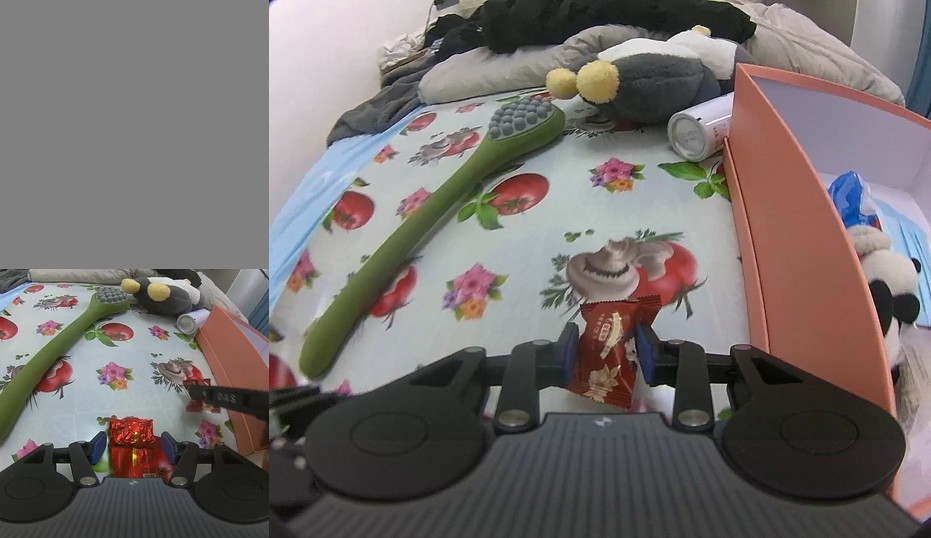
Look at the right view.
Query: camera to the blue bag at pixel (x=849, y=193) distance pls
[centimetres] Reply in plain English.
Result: I'd say 21.2cm.
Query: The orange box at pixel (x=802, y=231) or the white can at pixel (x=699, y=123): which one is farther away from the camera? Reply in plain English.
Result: Looks like the white can.
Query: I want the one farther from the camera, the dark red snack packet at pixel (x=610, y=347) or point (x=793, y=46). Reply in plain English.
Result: Probably point (x=793, y=46).
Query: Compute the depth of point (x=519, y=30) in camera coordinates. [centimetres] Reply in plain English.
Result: Point (x=519, y=30) sits about 51.0cm away.
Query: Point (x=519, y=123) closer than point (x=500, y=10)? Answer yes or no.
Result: yes
